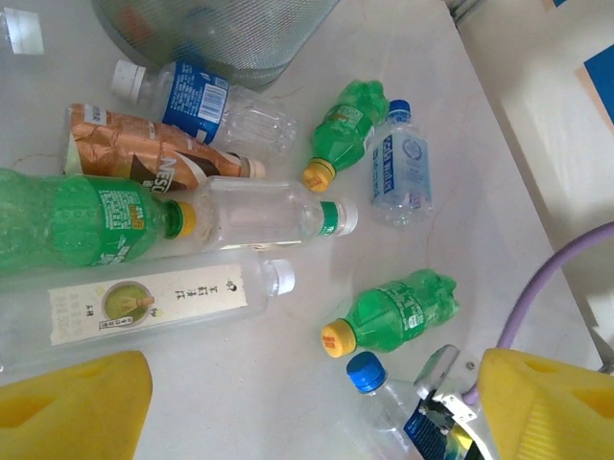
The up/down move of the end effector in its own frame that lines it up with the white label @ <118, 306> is 7.5 centimeters down.
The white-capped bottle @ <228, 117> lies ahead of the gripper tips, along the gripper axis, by 26.8 centimeters.
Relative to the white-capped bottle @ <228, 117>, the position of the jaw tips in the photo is lower.
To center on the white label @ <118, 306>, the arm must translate left.
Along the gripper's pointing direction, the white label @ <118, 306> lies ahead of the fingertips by 12.3 centimeters.
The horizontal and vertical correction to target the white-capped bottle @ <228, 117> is 7.2 centimeters to the left and 1.8 centimeters up.
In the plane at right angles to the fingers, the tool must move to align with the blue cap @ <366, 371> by 4.6 centimeters to the right and 17.3 centimeters down.
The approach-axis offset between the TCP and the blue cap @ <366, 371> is 16.5 centimeters.
